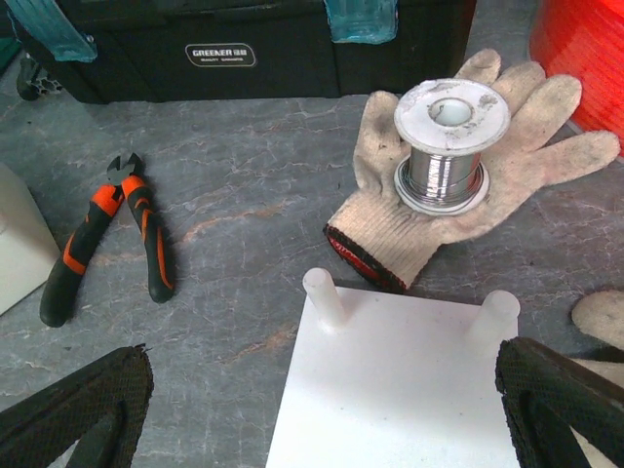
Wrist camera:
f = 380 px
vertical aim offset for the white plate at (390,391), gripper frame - down by 9.1 centimeters
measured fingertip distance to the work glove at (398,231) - 16.1 centimeters
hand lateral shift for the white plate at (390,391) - right by 4.0 centimeters
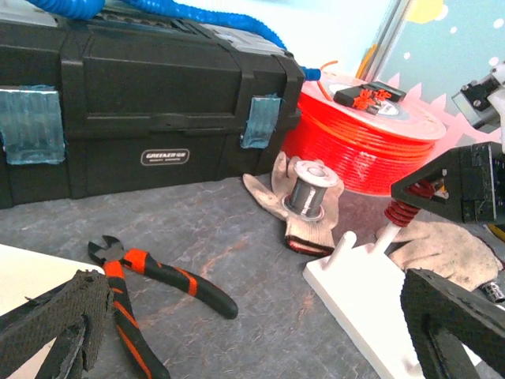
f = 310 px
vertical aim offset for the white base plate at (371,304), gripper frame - down by 17.5 centimeters
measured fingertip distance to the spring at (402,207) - 27.2 centimeters
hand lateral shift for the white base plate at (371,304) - right by 11.8 centimeters
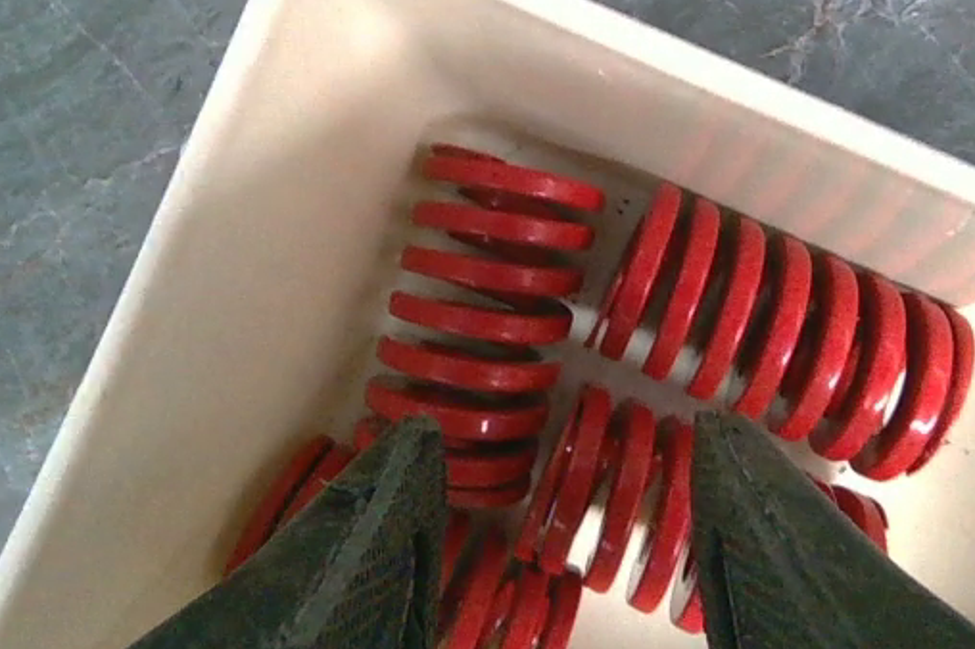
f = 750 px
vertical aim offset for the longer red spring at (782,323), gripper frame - up by 1.1 centimeters
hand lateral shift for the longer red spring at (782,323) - right by 3.0 centimeters
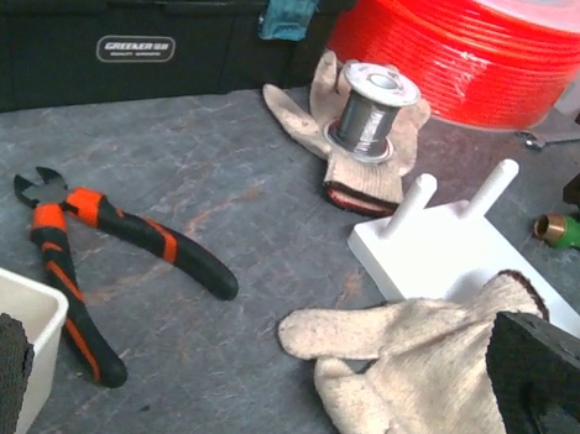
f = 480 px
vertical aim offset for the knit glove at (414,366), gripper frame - down by 13.0 centimeters
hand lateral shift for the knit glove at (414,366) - right by 8.3 centimeters
